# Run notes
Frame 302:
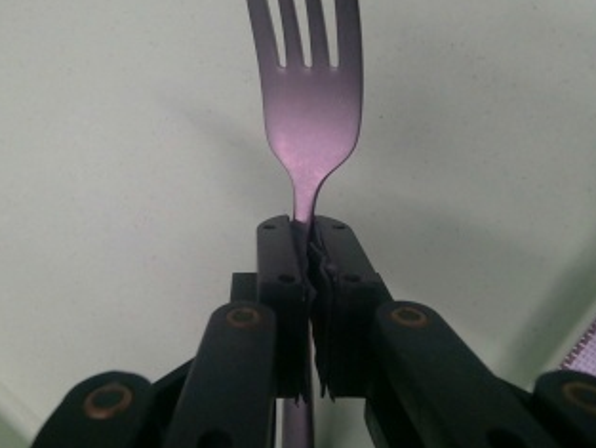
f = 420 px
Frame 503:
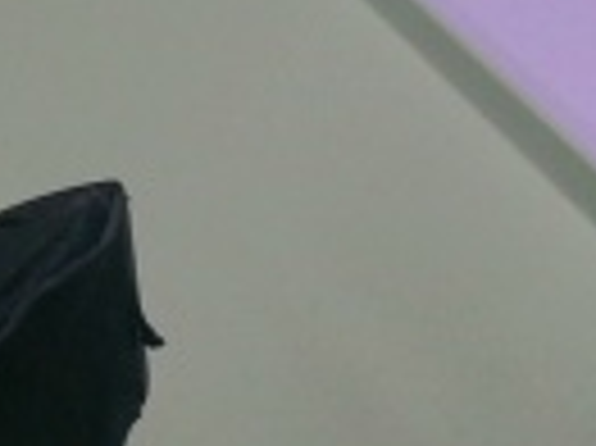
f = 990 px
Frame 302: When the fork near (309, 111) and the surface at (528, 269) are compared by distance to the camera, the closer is the fork near (309, 111).
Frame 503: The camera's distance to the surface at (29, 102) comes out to 30.8 centimetres.
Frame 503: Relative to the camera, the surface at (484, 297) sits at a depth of 25.1 centimetres.
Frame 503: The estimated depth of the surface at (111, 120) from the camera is 30.0 centimetres.
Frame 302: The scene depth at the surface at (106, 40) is 16.4 centimetres.
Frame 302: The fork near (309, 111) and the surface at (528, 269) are 8.9 centimetres apart.
